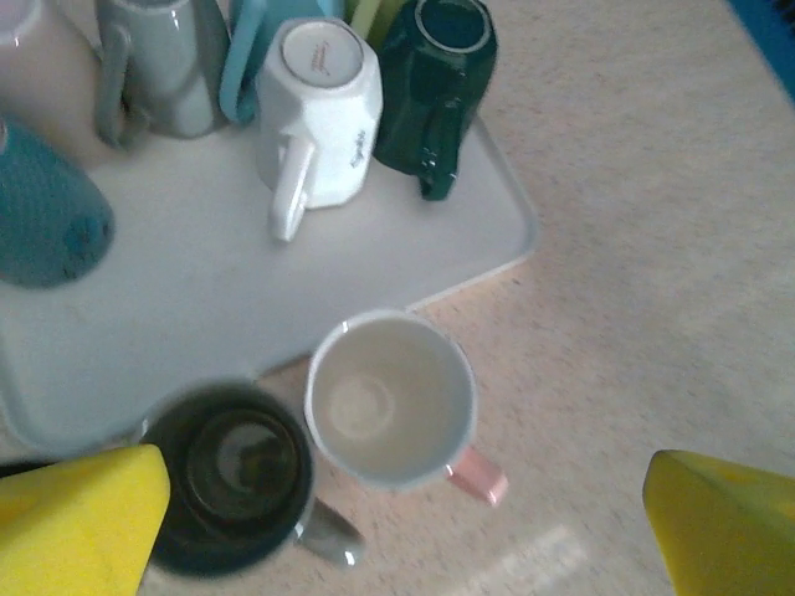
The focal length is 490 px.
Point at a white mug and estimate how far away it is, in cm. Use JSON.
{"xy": [318, 80], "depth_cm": 26.2}
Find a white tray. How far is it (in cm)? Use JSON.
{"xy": [194, 298], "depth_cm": 32.4}
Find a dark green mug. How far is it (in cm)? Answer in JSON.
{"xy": [437, 55], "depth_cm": 28.3}
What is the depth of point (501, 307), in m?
0.37
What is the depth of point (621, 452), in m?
0.36
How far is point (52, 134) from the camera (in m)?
0.29
